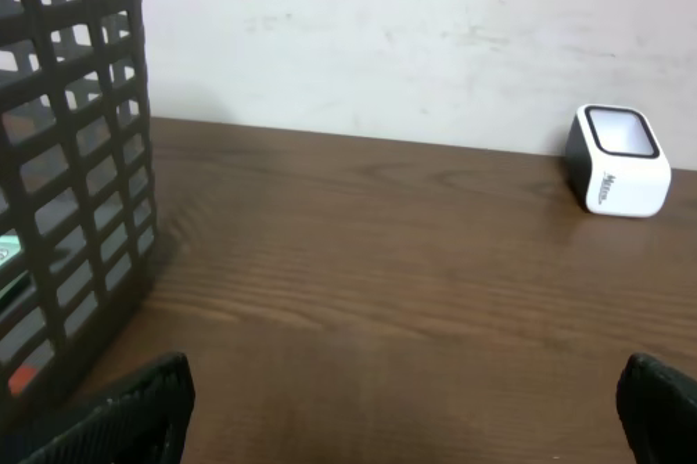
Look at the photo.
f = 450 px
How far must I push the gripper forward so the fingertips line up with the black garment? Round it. I can't see the black garment here.
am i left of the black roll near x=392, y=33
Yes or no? I don't see a black roll.
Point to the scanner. x=620, y=161
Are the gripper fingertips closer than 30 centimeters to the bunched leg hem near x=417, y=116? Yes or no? I can't answer that: there isn't a bunched leg hem in the photo.
